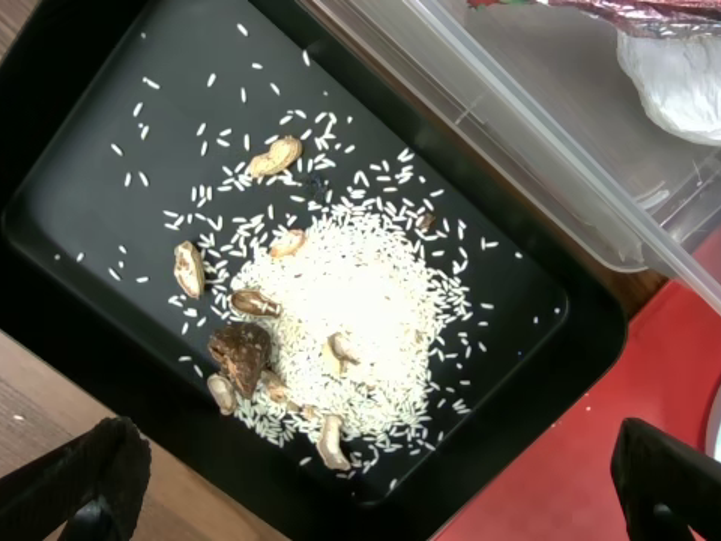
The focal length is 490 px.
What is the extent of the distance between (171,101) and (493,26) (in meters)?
0.152

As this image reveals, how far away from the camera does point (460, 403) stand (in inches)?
10.13

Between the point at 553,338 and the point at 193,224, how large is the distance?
0.189m

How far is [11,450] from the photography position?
0.280 metres

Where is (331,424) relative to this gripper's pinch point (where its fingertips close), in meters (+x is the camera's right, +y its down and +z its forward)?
(-0.018, 0.047, 0.163)

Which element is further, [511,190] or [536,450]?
[536,450]

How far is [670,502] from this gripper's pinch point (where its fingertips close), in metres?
0.051

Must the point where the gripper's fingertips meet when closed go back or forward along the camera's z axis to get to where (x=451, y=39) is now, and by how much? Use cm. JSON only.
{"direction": "forward", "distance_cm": 3.5}

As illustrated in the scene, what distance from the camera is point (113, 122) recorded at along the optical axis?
9.22 inches

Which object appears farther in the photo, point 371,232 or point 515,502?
point 515,502

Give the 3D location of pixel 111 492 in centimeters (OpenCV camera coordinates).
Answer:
(-4.3, 3.9, 8.6)

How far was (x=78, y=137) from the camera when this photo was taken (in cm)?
23.7

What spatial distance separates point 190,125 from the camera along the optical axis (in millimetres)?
232

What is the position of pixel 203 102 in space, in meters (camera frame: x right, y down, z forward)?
(-0.073, -0.078, 0.230)

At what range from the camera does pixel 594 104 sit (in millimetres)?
222

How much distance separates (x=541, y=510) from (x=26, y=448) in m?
0.292

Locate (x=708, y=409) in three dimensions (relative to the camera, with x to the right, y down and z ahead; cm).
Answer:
(18.7, 7.5, 25.1)

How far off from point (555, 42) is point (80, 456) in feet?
0.769

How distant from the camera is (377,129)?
0.228 meters

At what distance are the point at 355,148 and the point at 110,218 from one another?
0.126m

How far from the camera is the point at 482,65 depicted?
13.0 centimetres

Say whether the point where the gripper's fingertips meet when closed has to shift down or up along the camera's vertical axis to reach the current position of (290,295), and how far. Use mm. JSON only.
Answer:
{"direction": "up", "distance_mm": 22}

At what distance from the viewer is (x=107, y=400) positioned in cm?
22.6

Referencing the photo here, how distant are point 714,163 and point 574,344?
0.352 ft
